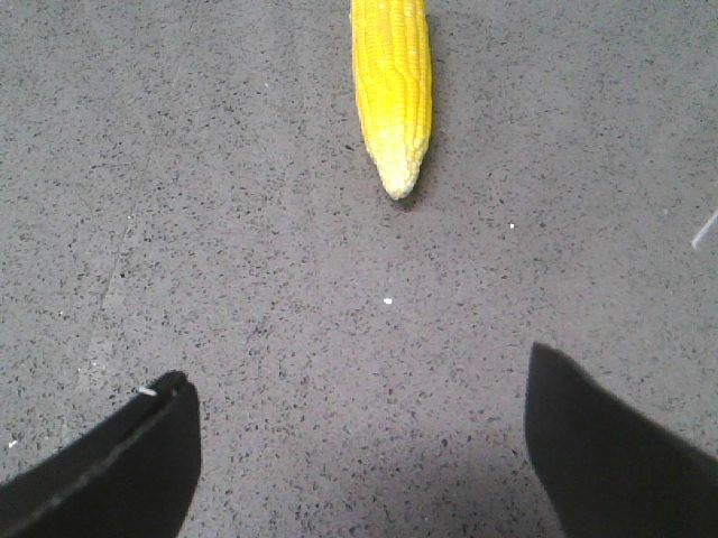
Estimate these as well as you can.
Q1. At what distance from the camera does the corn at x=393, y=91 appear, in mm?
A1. Estimated at 320 millimeters.

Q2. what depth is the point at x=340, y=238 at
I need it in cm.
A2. Roughly 31.2 centimeters.

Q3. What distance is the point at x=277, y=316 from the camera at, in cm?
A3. I'd estimate 28.5 centimeters.

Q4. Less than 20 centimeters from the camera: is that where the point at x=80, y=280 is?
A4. no

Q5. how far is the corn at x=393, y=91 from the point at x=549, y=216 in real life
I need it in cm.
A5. The distance is about 11.6 centimeters.

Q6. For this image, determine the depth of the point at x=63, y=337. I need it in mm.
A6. Roughly 278 millimeters.

